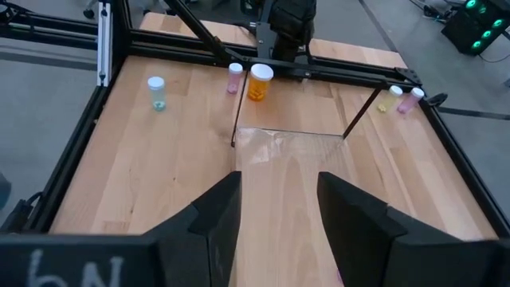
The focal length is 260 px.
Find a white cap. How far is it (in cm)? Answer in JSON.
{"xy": [263, 74], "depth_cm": 50.6}
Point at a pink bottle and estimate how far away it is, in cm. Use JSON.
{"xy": [408, 104], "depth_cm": 60.5}
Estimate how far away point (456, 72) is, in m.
2.646
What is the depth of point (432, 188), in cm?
49.9
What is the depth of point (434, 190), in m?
0.495
